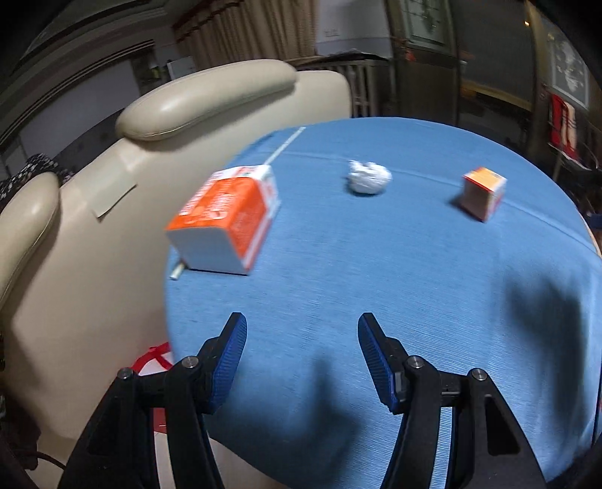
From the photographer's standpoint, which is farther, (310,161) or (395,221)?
(310,161)

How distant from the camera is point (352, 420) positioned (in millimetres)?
143

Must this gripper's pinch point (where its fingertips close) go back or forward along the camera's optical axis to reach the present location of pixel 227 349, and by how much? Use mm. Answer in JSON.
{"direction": "back", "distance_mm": 43}

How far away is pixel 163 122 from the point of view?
0.34m

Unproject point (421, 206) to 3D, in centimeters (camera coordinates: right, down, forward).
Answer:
(17.3, -7.4, 29.3)

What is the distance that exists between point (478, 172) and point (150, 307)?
0.72 metres

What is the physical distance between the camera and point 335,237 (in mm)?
279

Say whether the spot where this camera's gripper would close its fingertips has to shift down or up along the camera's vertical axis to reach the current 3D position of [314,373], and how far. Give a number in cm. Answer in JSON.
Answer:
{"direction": "down", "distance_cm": 6.1}

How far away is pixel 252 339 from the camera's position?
20.6 centimetres

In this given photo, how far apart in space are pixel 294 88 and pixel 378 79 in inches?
62.03

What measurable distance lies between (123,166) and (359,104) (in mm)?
2049

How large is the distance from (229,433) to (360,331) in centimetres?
14.5

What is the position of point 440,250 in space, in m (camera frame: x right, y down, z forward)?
(0.164, -0.009, 0.235)

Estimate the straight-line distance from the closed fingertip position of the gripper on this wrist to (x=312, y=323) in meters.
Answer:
0.08

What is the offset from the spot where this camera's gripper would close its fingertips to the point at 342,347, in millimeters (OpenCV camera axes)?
(37, 42, 56)

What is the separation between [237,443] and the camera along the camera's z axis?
0.454ft

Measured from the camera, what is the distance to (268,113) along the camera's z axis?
0.55 meters

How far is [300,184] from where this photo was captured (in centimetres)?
38.1

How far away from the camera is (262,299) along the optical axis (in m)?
0.23

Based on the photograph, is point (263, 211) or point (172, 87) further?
point (172, 87)

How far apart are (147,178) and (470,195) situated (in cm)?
57.1

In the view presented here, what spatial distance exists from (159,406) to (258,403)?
12.4 centimetres

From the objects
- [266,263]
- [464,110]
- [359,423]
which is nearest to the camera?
[359,423]

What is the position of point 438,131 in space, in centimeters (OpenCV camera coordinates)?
(40.4, -37.3, 51.2)

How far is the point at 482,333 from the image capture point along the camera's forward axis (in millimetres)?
160

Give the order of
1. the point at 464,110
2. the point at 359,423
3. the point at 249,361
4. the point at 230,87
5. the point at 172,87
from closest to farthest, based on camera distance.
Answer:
the point at 359,423 < the point at 249,361 < the point at 172,87 < the point at 230,87 < the point at 464,110

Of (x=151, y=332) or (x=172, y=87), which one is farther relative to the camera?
(x=151, y=332)
